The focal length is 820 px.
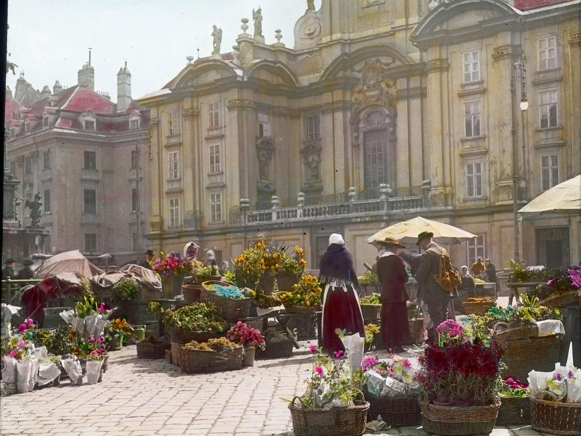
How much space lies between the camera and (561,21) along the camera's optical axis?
9.52 meters

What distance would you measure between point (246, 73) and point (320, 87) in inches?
46.0

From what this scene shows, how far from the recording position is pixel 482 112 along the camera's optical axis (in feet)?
34.1

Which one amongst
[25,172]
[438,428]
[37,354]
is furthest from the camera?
[25,172]

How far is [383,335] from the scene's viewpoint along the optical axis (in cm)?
1016

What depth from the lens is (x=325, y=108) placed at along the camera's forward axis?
11.2 meters

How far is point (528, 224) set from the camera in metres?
10.00

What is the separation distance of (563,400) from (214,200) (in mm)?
6766

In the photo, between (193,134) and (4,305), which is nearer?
(4,305)

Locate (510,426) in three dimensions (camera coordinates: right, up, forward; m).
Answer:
(1.67, -1.58, 6.24)

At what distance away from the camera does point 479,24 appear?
1034 cm

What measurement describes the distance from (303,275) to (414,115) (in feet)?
8.67

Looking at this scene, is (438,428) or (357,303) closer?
(438,428)

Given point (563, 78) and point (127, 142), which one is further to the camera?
point (127, 142)

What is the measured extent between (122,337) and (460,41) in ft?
21.3

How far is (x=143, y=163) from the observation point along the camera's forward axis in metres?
11.8

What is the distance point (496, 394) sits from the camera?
5.99 metres

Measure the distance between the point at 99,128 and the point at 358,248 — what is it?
4078 millimetres

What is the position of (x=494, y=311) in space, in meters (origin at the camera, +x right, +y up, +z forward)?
(1.75, -0.80, 7.05)

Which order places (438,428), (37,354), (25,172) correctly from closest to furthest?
(438,428) → (37,354) → (25,172)

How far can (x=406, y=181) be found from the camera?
429 inches

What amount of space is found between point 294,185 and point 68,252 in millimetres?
3394

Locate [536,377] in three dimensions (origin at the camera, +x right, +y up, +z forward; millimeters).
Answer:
(1811, -1176, 6059)
